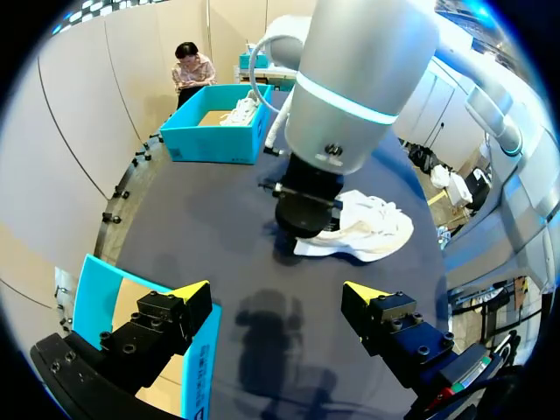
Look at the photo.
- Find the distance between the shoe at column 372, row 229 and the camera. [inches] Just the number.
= 12.0
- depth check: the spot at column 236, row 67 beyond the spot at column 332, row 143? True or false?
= true
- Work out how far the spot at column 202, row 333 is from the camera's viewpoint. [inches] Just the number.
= 9.1
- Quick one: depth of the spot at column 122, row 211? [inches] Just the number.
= 52.2
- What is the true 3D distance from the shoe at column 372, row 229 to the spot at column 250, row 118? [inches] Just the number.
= 20.1
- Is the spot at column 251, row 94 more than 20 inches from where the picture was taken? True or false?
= true
